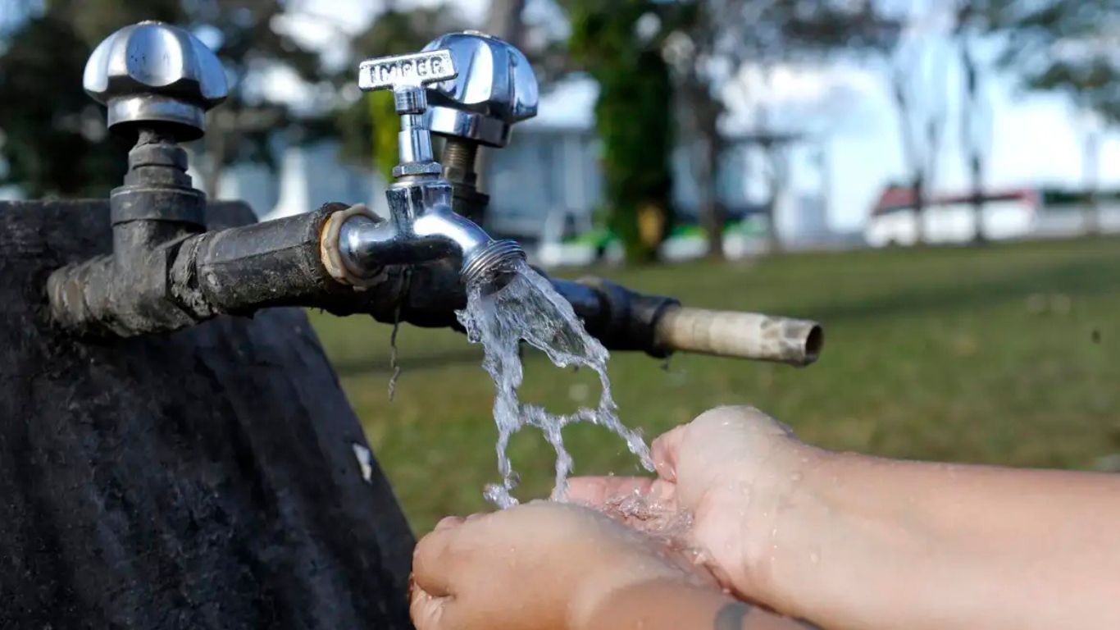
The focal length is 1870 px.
Q1. Range to the surface at [41, 244] in inches?
A1. 35.7

Q2. Is the metal pipe at [739, 335] in excess of 20 inches from the lens? Reply YES or NO.
A2. YES

Q3. Tell me the distance from the camera to the faucet spout at [422, 235]. Answer in inches.
A3. 30.1

